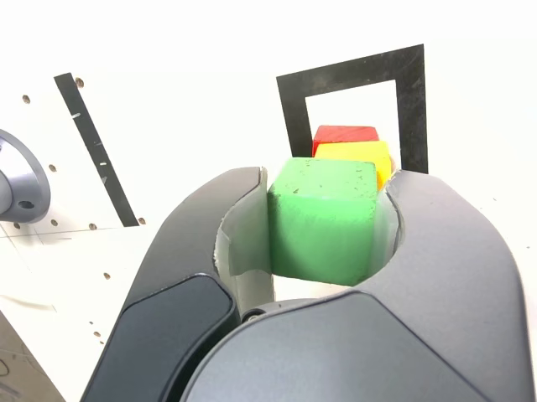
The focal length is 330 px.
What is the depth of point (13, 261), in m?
0.412
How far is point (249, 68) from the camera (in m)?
0.236
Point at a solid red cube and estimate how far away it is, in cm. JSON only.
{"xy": [327, 134], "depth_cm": 22.0}
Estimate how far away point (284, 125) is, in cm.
24.9
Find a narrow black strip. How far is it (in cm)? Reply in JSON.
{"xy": [65, 84], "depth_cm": 27.9}
